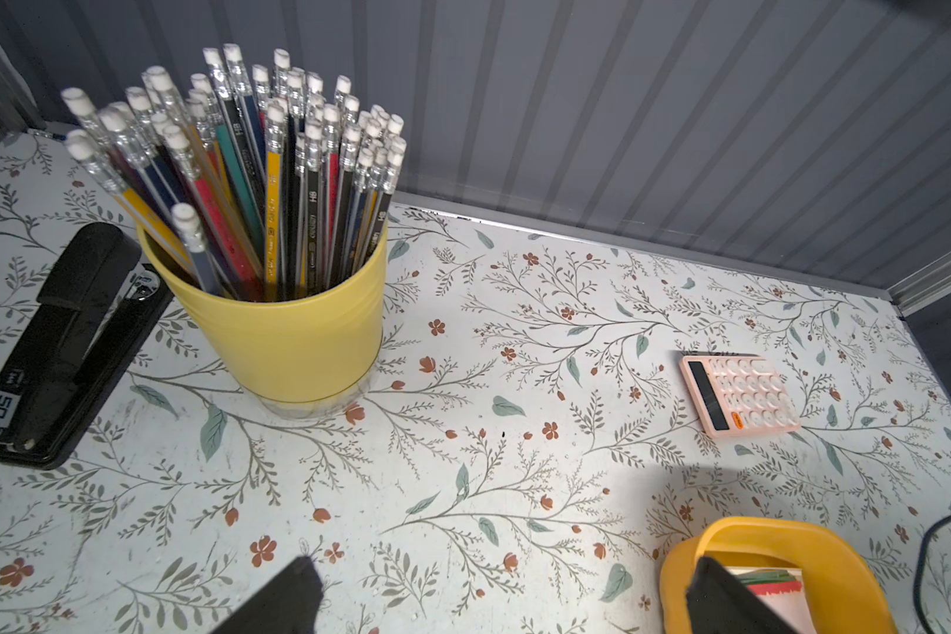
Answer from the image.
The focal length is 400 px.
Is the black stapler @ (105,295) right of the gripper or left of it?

left

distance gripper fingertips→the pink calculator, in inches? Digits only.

16

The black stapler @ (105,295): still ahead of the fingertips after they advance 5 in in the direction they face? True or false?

True.

